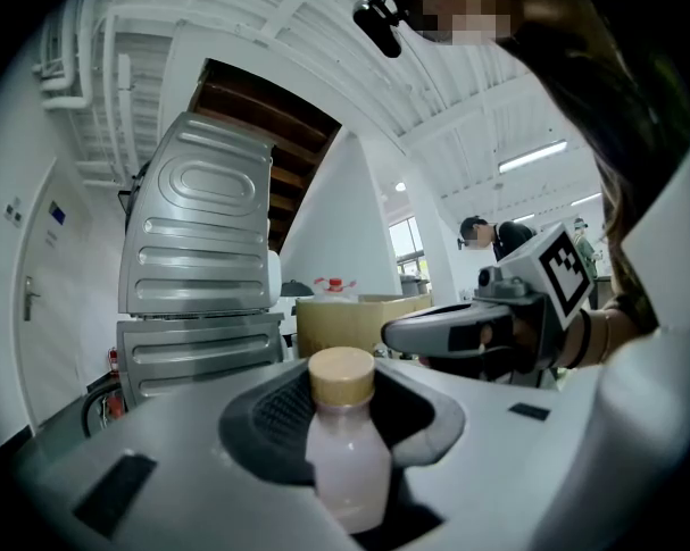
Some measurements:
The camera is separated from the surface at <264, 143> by 64.5 cm.
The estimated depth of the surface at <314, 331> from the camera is 76.0 cm.
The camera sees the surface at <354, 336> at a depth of 60.5 cm.
